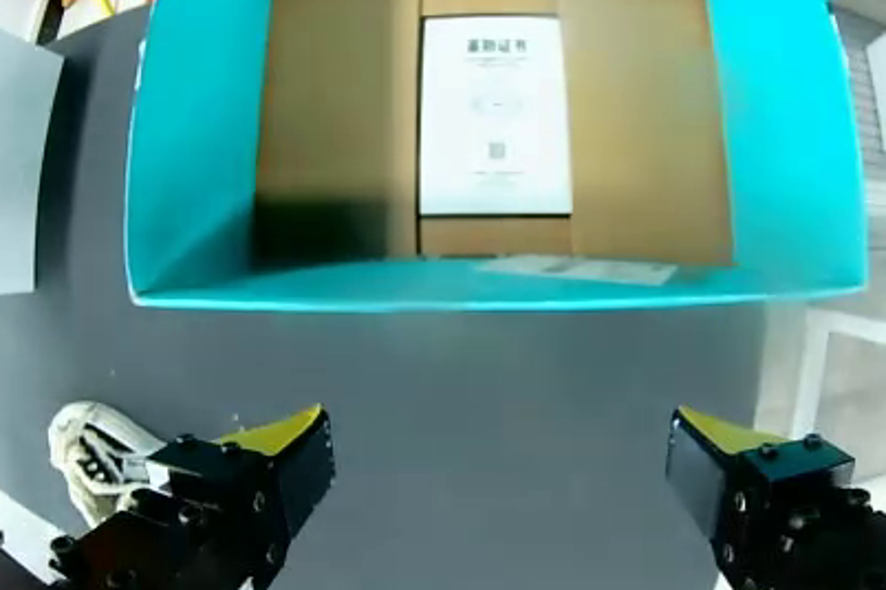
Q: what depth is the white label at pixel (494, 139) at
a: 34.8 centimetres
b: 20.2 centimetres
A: a
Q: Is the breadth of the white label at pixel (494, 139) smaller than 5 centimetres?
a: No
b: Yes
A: a
